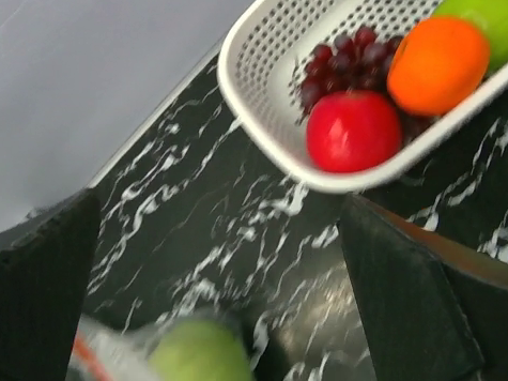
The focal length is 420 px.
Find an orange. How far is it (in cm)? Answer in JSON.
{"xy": [441, 63], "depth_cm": 30.2}
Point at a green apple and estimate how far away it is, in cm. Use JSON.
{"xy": [505, 10], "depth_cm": 31.9}
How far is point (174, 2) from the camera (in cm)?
56.8
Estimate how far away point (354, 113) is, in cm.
33.6
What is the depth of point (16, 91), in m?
0.539
